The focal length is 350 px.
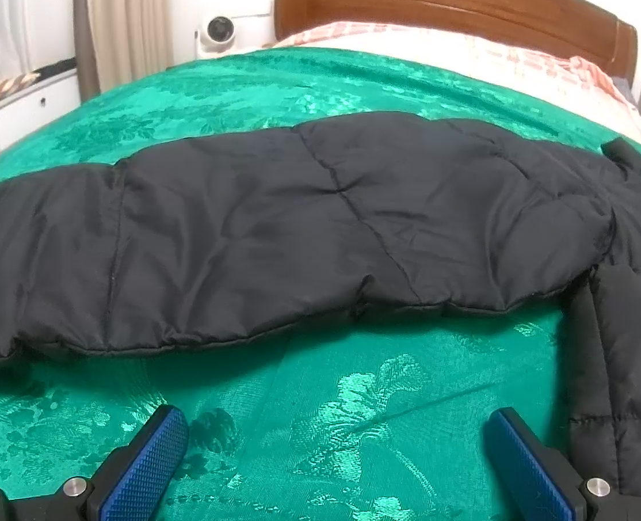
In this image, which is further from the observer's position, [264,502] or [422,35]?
[422,35]

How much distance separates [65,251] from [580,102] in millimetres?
1574

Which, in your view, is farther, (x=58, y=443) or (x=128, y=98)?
(x=128, y=98)

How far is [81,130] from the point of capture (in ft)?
1.038

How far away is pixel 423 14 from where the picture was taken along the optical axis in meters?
1.324

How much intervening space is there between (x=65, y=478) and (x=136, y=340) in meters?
0.051

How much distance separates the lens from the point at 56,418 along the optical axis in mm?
88

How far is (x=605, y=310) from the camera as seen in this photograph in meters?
0.100

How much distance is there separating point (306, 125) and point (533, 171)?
0.136 metres

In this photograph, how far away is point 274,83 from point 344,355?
0.443 metres

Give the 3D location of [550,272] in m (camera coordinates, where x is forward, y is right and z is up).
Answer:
(0.122, 0.093, -0.002)

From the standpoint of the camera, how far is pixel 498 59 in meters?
1.127

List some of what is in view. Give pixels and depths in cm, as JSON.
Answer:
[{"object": "green bedspread", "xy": [328, 505], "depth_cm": 7.7}]

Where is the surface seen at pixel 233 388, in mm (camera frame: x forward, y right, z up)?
(104, -28, -39)

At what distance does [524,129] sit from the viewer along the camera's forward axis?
1.336ft

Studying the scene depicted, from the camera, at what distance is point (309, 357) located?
0.112 m

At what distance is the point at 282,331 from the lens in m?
0.105

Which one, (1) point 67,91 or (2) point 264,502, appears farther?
(1) point 67,91
